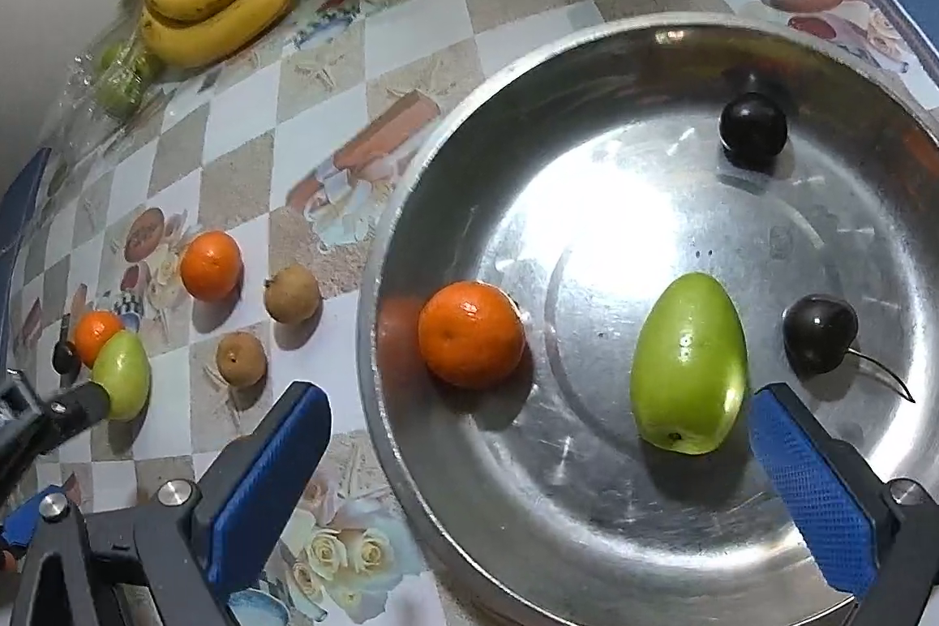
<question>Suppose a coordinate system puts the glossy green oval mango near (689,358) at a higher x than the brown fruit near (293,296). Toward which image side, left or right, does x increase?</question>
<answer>Right</answer>
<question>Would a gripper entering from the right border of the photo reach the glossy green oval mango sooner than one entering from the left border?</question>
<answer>Yes</answer>
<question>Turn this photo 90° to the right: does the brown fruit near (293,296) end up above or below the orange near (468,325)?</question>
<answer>Above</answer>
